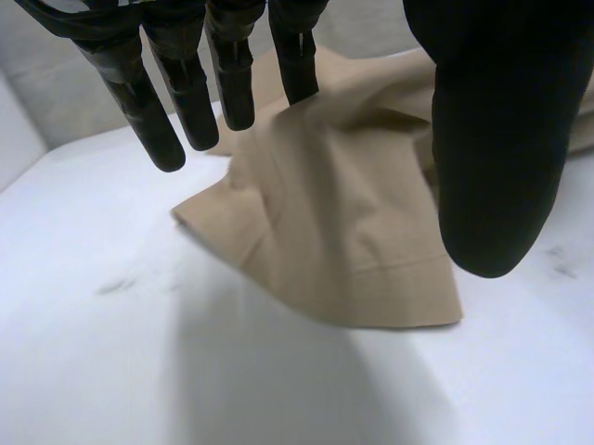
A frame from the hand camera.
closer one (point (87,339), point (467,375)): Point (467,375).
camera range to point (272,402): 16.6 cm.
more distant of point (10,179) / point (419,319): Point (10,179).
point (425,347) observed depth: 17.5 cm.
